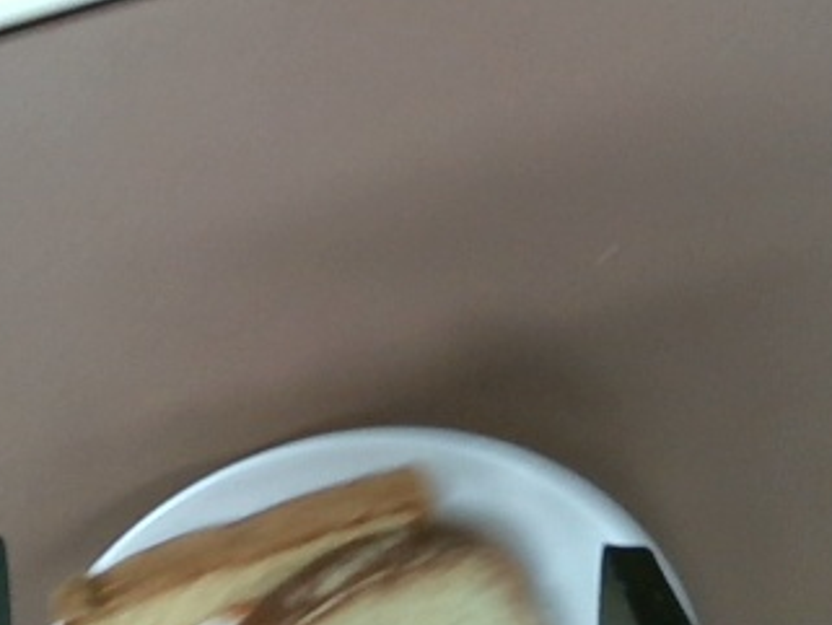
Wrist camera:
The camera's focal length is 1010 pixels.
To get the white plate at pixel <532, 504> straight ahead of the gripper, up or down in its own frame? down
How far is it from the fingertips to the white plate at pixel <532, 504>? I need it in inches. roughly 7 inches
